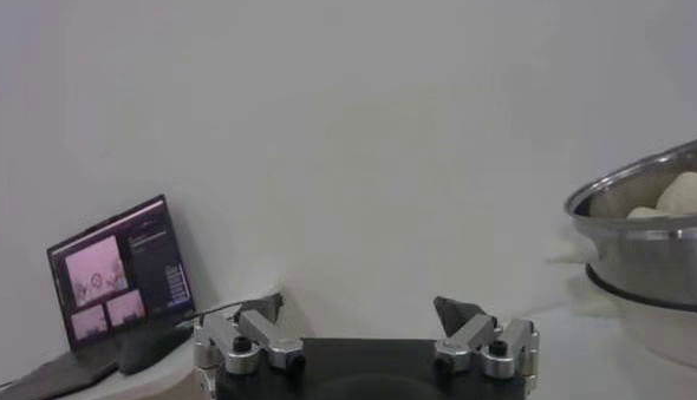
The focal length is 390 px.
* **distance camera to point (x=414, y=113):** 0.68 m
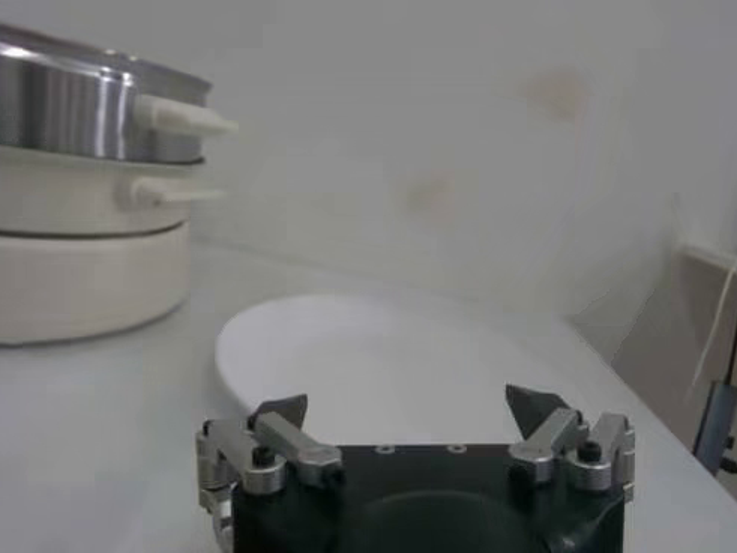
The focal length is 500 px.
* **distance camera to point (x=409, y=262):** 0.76 m
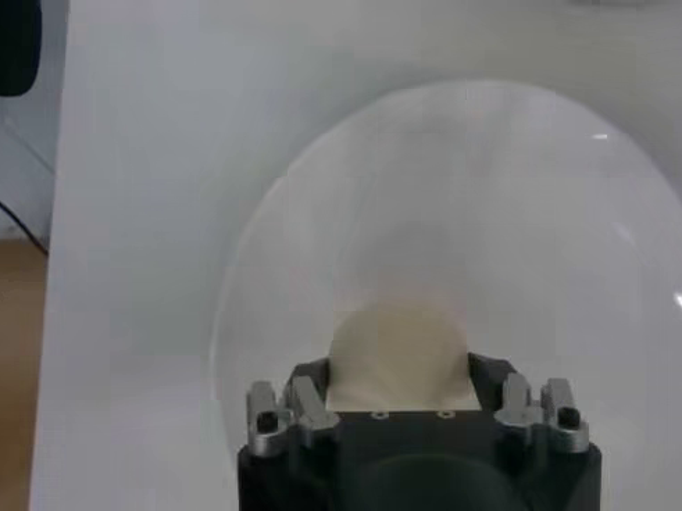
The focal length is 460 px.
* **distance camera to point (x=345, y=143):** 0.25 m
